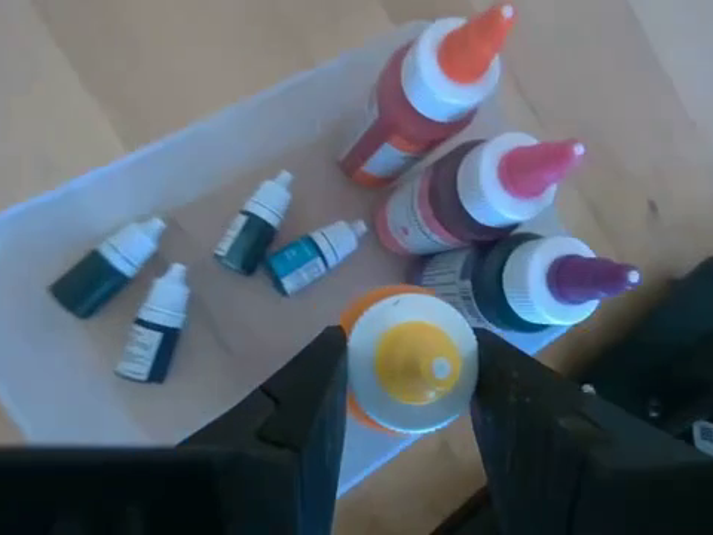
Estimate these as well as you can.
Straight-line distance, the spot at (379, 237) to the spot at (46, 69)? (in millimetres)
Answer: Approx. 154 mm
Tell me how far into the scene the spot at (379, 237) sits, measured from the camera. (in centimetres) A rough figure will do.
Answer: Approx. 22 cm
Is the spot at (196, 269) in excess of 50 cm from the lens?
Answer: No
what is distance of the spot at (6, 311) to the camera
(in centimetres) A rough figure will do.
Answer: Approx. 19 cm
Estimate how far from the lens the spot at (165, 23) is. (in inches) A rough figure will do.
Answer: Approx. 8 in
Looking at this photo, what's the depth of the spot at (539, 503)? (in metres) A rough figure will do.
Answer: Approx. 0.07 m
